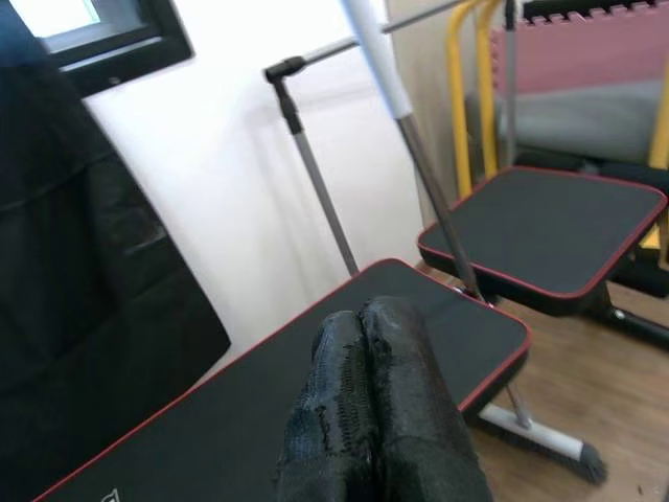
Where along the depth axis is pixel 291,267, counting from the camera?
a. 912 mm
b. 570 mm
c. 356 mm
a.
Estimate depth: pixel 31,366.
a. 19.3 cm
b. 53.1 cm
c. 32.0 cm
b.
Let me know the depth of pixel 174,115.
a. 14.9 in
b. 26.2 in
b.
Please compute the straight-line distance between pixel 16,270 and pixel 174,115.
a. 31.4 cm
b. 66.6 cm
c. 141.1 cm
a.
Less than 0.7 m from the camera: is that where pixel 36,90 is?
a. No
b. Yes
b.
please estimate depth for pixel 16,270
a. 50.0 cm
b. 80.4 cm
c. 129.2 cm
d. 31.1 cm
a.
